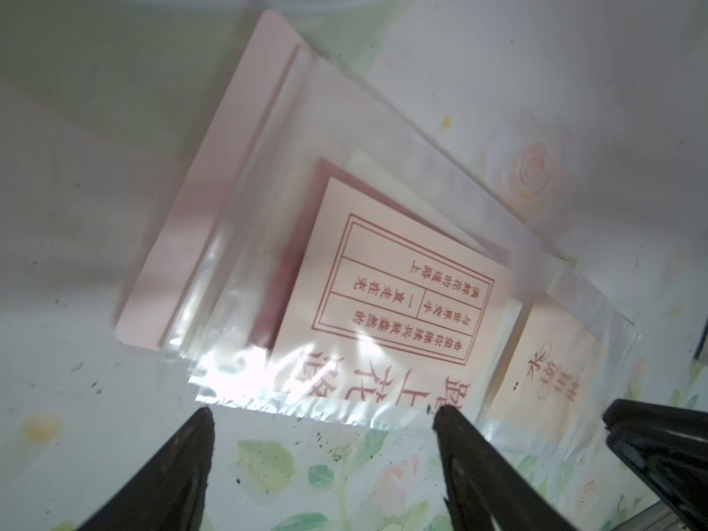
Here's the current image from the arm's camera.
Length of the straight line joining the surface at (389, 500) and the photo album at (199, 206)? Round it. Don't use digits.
Twenty-two centimetres.
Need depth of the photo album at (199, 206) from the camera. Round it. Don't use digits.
Twelve centimetres.
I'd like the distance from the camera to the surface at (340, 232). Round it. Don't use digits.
Fourteen centimetres.
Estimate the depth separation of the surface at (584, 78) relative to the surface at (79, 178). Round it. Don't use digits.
Twelve centimetres.
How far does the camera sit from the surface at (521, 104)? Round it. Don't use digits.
Twenty centimetres.
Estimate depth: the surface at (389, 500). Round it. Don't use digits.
Twenty-two centimetres.
